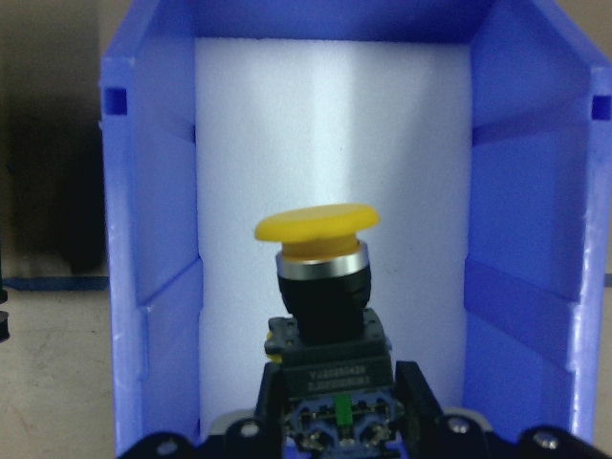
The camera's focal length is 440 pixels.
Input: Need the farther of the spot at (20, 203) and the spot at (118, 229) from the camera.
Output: The spot at (20, 203)
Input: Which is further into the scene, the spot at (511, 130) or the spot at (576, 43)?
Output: The spot at (511, 130)
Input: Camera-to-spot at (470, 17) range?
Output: 272 millimetres
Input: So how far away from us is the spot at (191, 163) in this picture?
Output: 279 millimetres
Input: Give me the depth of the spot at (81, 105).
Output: 295 millimetres
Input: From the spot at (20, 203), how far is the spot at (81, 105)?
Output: 78 millimetres
